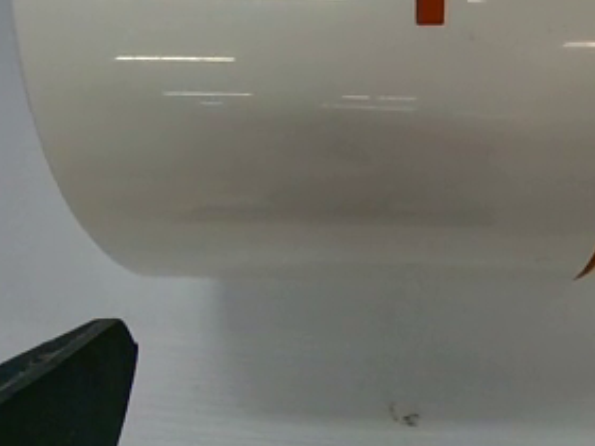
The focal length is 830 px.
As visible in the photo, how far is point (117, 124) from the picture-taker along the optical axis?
0.728 ft

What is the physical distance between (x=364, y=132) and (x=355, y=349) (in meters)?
0.23

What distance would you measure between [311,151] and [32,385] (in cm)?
12.3

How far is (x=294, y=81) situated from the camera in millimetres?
213

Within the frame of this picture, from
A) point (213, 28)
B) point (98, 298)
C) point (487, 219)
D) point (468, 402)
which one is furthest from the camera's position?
point (98, 298)

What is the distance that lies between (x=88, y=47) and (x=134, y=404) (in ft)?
0.85

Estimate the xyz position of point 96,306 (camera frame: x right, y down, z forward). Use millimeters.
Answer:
(-103, 44, 444)

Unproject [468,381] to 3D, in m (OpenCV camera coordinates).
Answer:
(0.087, 0.081, 0.415)

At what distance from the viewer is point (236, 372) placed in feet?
1.41

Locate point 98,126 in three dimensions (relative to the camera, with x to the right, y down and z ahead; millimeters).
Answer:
(-51, -25, 223)

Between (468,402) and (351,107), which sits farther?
(468,402)

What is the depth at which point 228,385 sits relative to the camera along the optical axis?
1.402 ft

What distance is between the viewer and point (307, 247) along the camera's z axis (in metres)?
0.25

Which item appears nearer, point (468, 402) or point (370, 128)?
point (370, 128)

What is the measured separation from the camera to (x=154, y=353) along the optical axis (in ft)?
1.43

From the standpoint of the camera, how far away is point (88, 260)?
45.0cm

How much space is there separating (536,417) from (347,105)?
255 mm

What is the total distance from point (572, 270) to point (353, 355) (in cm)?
18.5

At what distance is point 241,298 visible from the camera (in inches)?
17.19

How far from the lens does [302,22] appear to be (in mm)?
207

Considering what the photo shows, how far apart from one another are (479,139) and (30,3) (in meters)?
0.12

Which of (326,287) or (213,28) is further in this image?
(326,287)

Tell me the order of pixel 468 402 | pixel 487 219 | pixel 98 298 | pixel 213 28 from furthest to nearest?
pixel 98 298 > pixel 468 402 > pixel 487 219 > pixel 213 28
